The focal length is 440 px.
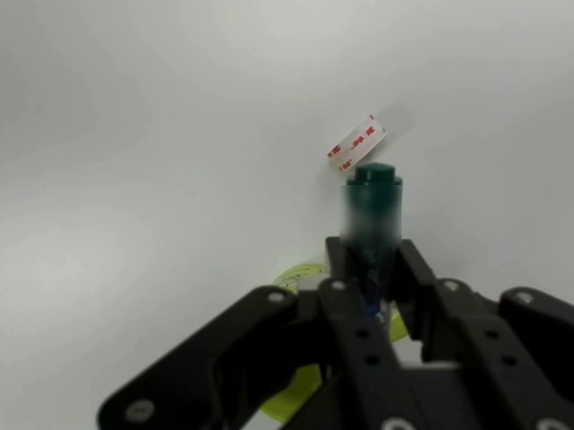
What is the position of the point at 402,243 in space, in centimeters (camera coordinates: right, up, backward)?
(4.2, -1.1, -16.1)

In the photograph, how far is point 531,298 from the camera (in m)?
0.118

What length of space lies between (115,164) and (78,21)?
0.115 meters

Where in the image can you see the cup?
(293, 393)

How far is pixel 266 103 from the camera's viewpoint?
0.348 m

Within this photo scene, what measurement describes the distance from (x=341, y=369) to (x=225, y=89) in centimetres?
29.7

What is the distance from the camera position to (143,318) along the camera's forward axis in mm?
382

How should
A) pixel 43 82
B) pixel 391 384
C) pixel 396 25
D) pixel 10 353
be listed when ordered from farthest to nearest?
pixel 10 353
pixel 43 82
pixel 396 25
pixel 391 384

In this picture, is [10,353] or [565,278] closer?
[565,278]

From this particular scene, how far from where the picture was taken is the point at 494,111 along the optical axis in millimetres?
334

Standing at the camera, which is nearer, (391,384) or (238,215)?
(391,384)

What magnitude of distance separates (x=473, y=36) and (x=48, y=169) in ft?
1.164

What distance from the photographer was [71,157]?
36.8 centimetres

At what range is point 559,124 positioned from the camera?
331 mm

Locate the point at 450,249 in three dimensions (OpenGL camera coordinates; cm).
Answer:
(13.2, -2.8, -35.2)

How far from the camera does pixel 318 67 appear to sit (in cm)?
34.0

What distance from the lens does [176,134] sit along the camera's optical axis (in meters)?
0.357

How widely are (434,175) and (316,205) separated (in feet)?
0.314
